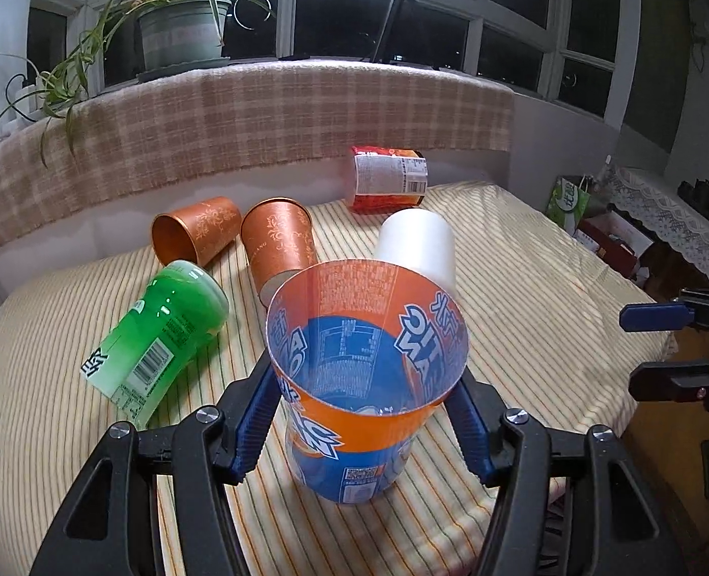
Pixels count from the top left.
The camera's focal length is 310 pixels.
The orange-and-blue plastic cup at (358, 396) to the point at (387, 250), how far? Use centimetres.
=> It's about 11.9 cm.
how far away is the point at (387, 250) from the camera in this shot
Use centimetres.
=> The camera is 23.0 cm from the point at (387, 250).
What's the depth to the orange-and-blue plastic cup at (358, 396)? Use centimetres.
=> Maybe 14.4 cm.
